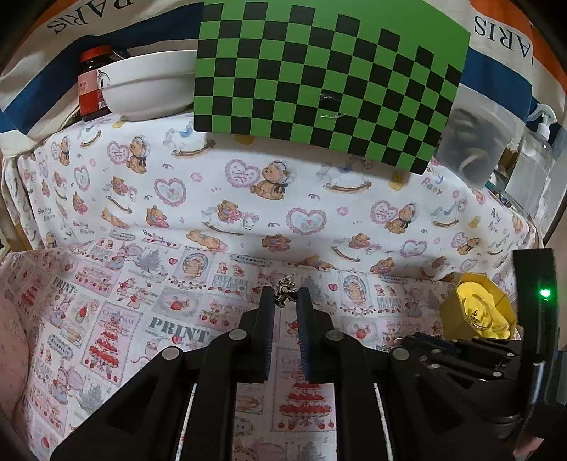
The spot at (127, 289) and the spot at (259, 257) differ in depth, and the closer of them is the spot at (127, 289).
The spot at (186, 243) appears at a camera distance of 23 cm.
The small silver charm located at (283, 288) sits 14 cm from the camera.
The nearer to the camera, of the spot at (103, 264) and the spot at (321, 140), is the spot at (321, 140).
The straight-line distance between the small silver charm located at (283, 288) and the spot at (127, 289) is 16 cm.
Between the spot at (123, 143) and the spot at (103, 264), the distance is 14 cm.
